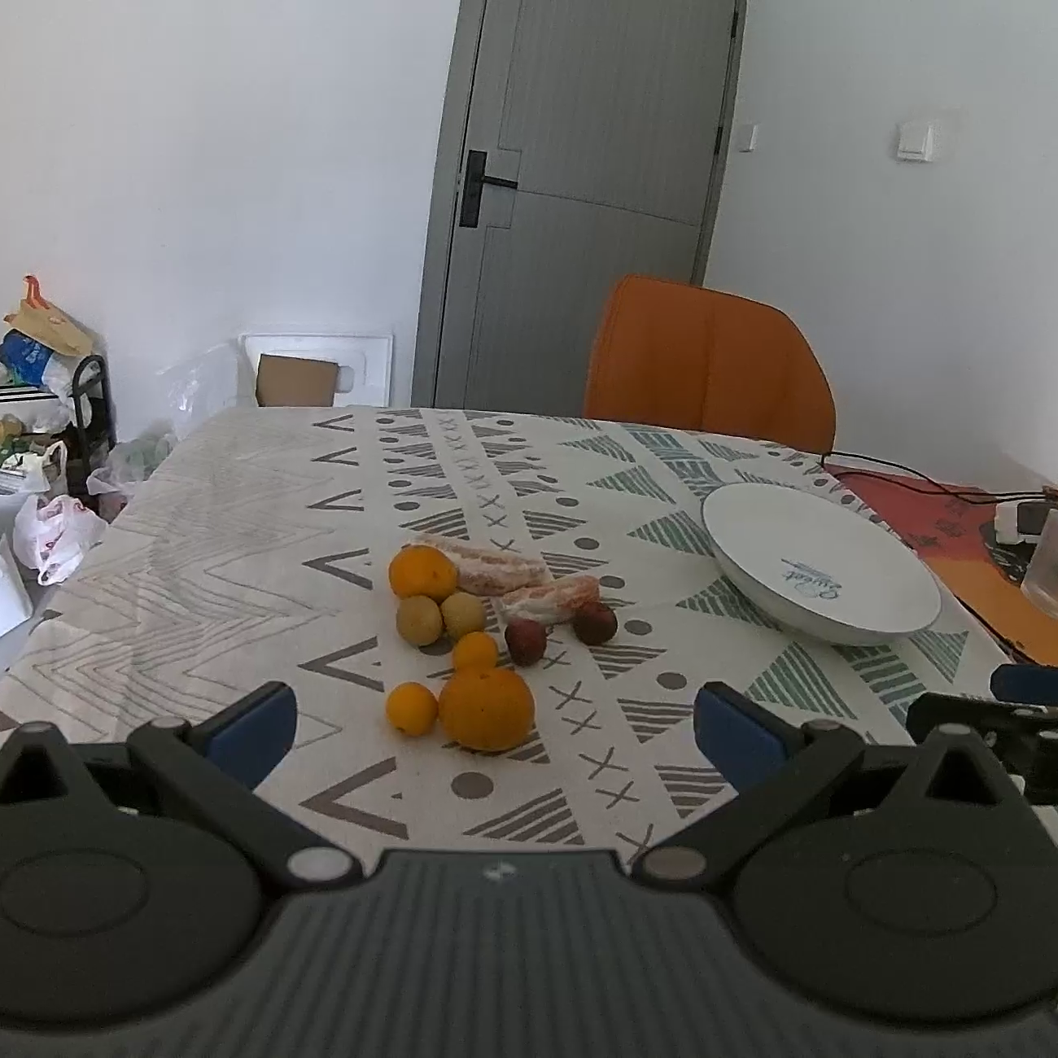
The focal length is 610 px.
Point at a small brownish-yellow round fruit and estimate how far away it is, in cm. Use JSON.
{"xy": [412, 706], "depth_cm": 26.0}
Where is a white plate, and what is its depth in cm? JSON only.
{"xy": [837, 578], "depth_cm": 43.3}
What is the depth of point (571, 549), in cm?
42.6
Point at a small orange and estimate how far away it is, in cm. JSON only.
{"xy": [488, 710], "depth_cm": 25.3}
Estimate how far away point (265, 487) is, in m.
0.445
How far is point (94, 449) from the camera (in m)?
1.530
